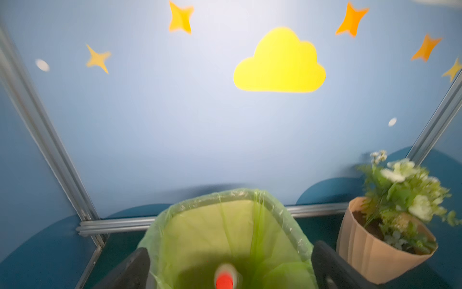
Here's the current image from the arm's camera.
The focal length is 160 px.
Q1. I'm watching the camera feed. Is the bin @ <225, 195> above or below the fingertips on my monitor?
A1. Above

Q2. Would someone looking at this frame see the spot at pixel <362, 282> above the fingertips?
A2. No

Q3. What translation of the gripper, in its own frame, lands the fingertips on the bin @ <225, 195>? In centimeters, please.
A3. left: 0.1; down: 13.1; forward: 21.3

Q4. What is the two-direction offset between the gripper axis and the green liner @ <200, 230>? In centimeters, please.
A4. left: 5.7; down: 20.2

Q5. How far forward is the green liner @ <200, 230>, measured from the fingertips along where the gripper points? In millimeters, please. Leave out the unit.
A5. 192

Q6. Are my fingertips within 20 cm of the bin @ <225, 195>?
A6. No

